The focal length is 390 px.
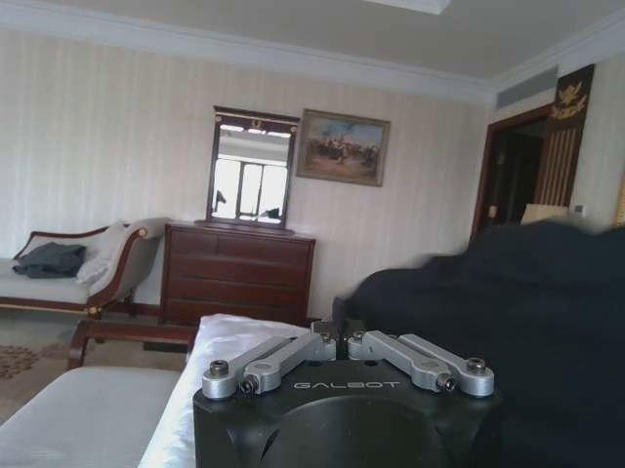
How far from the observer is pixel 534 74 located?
9.853ft

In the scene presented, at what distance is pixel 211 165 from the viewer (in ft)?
10.83

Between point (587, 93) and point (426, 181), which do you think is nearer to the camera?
point (587, 93)

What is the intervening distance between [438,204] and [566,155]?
3.992ft

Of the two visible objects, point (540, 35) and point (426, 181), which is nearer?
point (540, 35)

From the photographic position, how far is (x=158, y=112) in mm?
3252

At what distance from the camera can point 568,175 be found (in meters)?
2.53

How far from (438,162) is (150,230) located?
2576 millimetres

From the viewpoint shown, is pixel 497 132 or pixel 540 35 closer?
pixel 540 35

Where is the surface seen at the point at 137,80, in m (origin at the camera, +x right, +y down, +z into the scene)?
(-1.478, -1.332, 3.204)

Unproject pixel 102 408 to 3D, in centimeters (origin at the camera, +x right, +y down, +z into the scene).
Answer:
(-64.6, 51.7, 116.6)

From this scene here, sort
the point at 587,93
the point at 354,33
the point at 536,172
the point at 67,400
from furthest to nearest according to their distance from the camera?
the point at 536,172 > the point at 354,33 > the point at 587,93 > the point at 67,400

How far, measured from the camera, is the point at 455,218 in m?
3.68

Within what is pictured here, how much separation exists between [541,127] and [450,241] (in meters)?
1.23

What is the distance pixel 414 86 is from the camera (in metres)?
3.50

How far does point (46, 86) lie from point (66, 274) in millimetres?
1593

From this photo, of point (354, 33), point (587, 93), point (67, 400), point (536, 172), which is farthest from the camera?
point (536, 172)

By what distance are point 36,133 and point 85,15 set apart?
103.4 cm

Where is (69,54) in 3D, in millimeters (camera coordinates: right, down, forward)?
(-1989, -1513, 3117)

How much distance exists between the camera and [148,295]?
3.37m

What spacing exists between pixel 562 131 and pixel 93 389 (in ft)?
10.03

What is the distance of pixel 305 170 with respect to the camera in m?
3.45

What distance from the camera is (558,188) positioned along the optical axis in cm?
261.8
